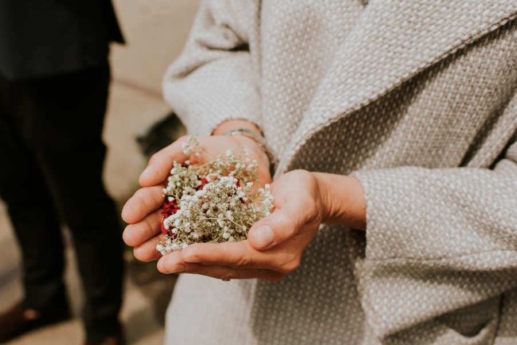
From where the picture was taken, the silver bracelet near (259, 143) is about 41 cm away.
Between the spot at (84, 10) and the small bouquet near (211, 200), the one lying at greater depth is the spot at (84, 10).
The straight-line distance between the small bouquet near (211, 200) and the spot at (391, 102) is 16 cm.
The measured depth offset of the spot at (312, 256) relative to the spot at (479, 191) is 6 cm.
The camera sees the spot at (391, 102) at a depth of 37 cm.
